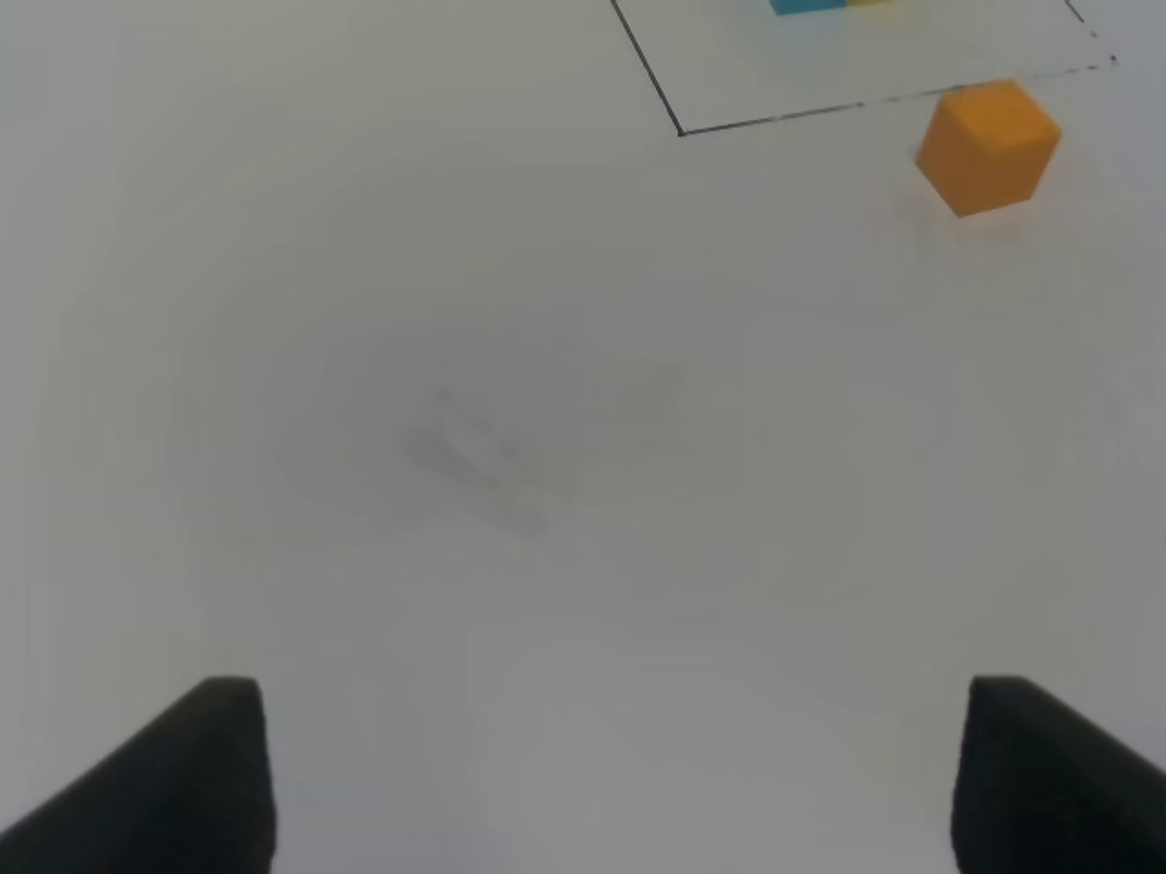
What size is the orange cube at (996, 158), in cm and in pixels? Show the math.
Real span ≈ 6.0 cm
Endpoints: (938, 100), (1032, 194)
Span in the image = √((1032 - 938)² + (194 - 100)²) = 133 px
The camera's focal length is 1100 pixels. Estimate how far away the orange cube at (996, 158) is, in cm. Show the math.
Distance from the camera = focal length · real span / span in the image = 1100 · 6.0 / 133 = 49.6 cm
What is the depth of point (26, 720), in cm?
34.7
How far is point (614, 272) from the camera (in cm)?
46.9
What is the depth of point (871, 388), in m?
0.441
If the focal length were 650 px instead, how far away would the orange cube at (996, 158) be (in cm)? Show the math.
Distance from the camera = focal length · real span / span in the image = 650 · 6.0 / 133 = 29.3 cm
